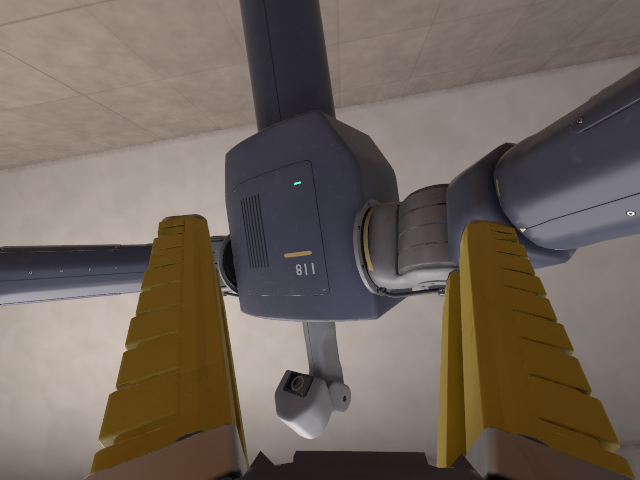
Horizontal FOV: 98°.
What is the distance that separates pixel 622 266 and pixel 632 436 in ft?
5.024

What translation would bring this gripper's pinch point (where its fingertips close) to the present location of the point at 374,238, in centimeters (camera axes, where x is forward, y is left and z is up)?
(22.8, -6.5, 0.9)

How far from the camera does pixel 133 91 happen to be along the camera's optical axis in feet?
6.590

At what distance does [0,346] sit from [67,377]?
2.771 feet

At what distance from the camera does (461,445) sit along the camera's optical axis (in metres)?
0.080

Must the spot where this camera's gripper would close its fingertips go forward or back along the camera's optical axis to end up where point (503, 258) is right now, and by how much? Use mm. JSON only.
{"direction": "back", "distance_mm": 42}

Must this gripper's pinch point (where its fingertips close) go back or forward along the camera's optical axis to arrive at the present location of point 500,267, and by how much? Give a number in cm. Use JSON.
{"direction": "back", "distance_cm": 4.6}

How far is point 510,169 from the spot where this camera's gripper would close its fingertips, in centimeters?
17.2

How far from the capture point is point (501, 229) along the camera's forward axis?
124mm

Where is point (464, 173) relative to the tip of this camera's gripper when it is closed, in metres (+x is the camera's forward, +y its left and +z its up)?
(0.117, -0.128, 0.069)

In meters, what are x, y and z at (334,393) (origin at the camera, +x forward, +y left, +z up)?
(0.474, -0.025, -0.260)

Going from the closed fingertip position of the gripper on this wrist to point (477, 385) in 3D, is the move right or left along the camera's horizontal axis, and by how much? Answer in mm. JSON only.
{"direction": "right", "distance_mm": 29}

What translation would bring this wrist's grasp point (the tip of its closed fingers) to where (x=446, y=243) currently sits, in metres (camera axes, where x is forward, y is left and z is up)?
(0.157, -0.130, 0.003)

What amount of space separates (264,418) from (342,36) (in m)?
3.309

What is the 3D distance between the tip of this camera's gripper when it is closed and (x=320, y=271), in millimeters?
260

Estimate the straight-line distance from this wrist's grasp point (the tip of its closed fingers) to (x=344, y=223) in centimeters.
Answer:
24.7

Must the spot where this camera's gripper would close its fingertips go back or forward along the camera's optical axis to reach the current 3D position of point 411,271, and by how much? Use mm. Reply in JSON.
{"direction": "forward", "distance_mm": 180}

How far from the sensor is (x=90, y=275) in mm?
483

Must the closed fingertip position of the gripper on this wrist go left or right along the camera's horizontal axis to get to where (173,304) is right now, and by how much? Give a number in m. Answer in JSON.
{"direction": "left", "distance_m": 0.050}

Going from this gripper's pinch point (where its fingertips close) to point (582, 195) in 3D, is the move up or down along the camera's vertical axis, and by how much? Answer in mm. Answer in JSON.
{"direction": "up", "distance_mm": 35}
